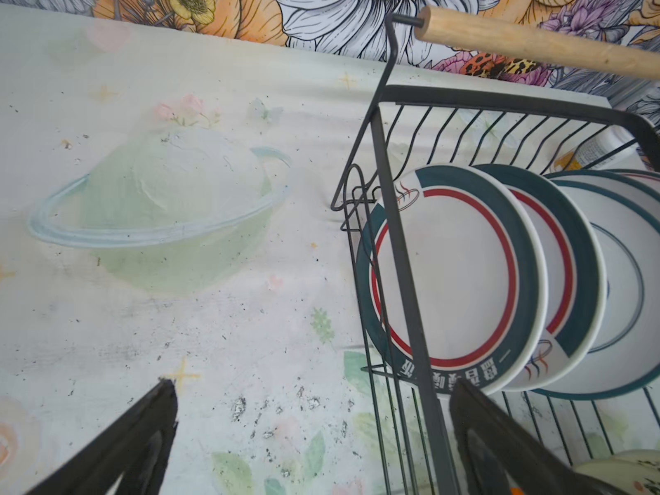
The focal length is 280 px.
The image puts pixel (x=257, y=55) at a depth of 40 cm.
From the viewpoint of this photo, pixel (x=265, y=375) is 27 cm away.
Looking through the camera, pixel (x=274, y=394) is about 26 cm away.
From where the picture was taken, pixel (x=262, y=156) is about 35 cm away.
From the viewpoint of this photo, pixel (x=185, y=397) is 25 cm away.
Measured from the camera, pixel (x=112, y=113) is 31 cm away.
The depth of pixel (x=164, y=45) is 36 cm.
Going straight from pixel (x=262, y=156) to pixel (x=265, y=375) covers 24 cm.
